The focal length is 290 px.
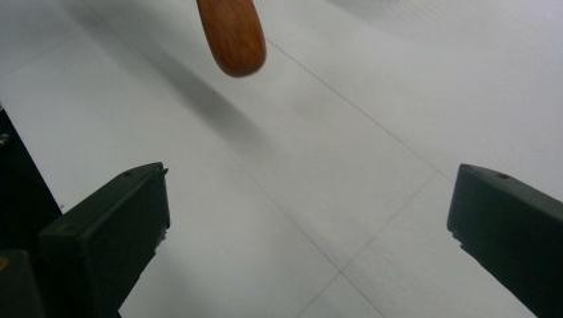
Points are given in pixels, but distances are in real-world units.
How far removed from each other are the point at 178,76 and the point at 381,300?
218 millimetres

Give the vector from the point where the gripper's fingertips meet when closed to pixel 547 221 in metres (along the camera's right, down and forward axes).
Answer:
(0.050, 0.007, -0.049)

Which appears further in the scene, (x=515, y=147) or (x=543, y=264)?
(x=515, y=147)

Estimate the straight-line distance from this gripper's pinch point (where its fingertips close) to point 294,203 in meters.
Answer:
0.078

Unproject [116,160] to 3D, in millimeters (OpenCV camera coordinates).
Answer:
(-119, 2, 208)

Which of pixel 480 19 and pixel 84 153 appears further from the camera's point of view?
pixel 480 19

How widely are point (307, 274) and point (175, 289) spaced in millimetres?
78

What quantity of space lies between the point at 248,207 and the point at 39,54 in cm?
24.4

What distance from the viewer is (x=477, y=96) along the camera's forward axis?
0.213 m

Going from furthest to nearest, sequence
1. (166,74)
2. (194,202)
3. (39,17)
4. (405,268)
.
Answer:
1. (39,17)
2. (166,74)
3. (194,202)
4. (405,268)

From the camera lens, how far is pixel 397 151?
0.198 m

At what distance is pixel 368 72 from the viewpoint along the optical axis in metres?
0.228

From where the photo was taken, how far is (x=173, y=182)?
0.198 meters

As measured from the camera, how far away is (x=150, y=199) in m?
0.080

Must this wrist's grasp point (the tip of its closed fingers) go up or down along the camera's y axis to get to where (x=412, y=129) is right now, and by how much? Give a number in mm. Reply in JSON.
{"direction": "up", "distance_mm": 27}

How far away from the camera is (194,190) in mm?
195

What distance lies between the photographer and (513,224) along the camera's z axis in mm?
71

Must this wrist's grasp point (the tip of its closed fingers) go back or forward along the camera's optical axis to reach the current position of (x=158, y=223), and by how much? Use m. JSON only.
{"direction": "back", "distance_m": 0.028}

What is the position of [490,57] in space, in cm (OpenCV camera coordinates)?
(16.6, -8.0, 22.7)

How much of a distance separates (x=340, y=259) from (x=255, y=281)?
2.04 inches

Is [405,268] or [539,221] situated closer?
[539,221]

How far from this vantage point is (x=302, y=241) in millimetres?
177

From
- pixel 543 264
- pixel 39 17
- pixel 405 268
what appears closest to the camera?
pixel 543 264

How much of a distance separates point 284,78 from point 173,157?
10.4 cm

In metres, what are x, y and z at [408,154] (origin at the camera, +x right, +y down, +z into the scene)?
(0.087, -0.003, 0.197)

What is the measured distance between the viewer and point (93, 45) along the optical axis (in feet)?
0.849

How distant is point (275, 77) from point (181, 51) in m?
0.089
